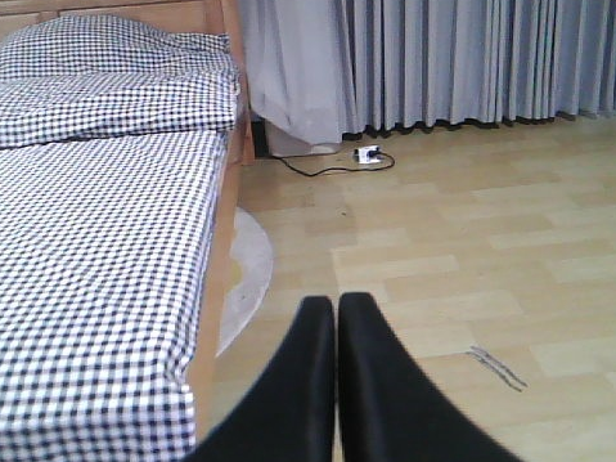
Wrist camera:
distance from the surface at (467, 72) to the surface at (396, 321) is roughly 1.63m
From the lens, the surface at (349, 128) is about 2.99m away.
The surface at (494, 104) lies at roughly 2.95m from the camera.
In the real scene, the surface at (494, 104) and the surface at (237, 303) are separated by 1.75m, point to point.
Of the surface at (435, 102) and the surface at (396, 321), the more distant from the viewpoint is the surface at (435, 102).
The distance between the lens and the surface at (506, 103) is 2.98m.
The surface at (467, 72) appears at a camera distance of 2.92m.
